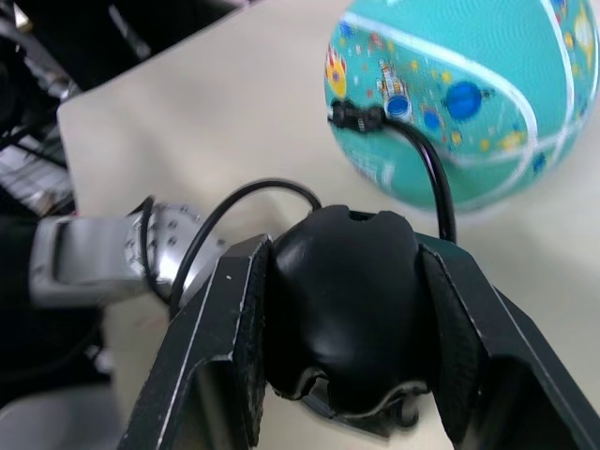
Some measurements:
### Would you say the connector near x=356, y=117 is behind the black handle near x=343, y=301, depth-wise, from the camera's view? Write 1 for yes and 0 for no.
1

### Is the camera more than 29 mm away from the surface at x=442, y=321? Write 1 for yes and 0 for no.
1

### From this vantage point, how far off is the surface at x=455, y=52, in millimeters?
Roughly 190 mm

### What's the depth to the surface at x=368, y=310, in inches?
Roughly 2.8 in

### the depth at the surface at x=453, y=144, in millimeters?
Roughly 209 mm

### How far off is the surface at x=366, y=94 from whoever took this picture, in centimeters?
Roughly 22.6 cm

